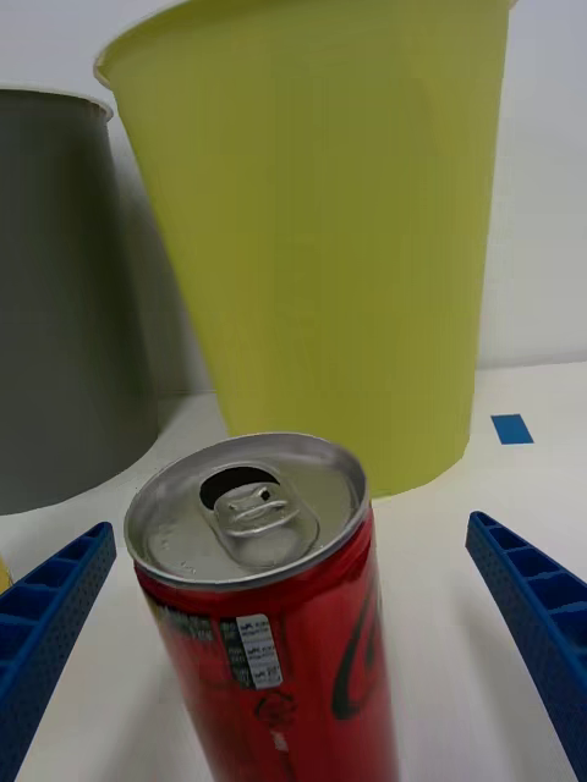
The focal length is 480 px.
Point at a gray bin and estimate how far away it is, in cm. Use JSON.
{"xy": [76, 392], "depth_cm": 29.6}
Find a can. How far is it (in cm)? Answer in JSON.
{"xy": [263, 588], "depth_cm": 8.3}
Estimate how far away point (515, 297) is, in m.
0.38
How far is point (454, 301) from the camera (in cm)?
23.2
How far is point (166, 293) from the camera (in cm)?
40.2
